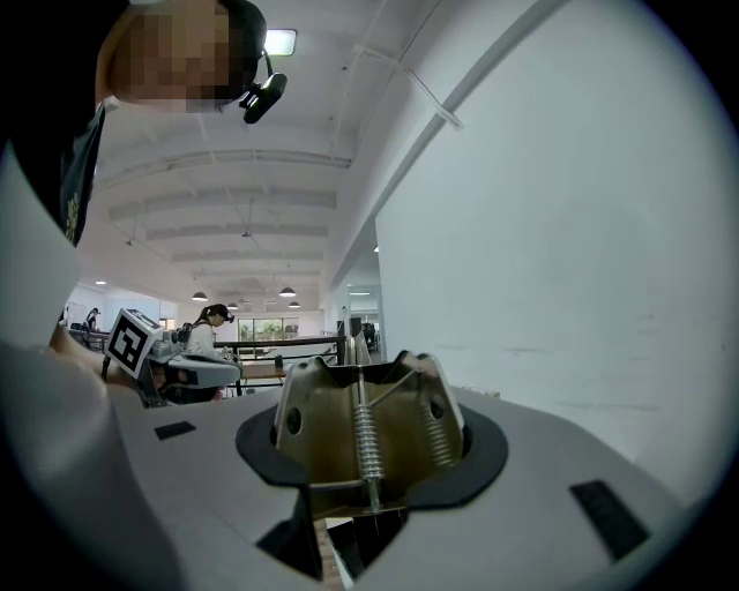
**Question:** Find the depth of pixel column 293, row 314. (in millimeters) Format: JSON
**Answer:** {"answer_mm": 5387}

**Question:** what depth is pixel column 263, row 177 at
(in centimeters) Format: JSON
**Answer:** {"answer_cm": 222.4}

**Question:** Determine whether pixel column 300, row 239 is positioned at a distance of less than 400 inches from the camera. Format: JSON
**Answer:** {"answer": true}

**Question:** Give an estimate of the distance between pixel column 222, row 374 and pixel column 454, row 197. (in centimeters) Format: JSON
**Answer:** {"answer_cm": 94.0}

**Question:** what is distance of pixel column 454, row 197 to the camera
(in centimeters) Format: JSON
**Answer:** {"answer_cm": 68.6}

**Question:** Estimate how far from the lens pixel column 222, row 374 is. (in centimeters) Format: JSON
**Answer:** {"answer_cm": 17.8}

